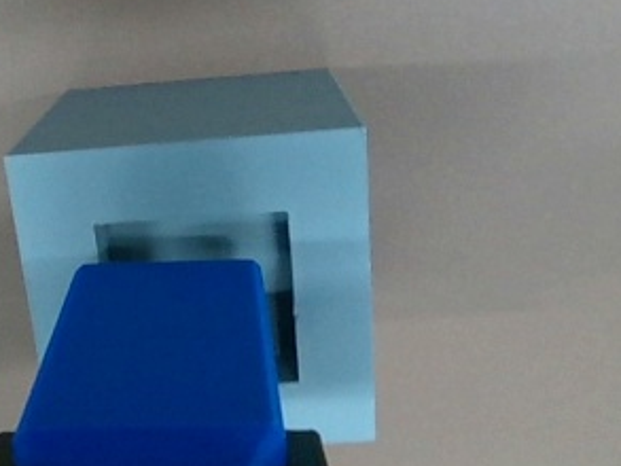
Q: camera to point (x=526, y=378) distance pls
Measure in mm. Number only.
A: 325
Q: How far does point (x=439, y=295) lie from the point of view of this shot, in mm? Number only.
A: 309
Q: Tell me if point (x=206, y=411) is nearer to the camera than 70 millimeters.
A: No
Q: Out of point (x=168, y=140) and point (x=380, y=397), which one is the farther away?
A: point (x=380, y=397)
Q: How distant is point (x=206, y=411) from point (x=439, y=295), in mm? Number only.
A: 182
